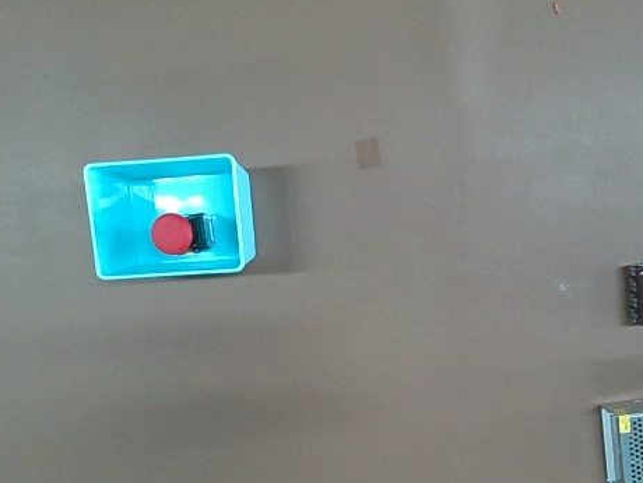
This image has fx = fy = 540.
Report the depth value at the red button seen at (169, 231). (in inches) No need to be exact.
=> 20
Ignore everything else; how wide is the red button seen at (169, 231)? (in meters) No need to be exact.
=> 0.04
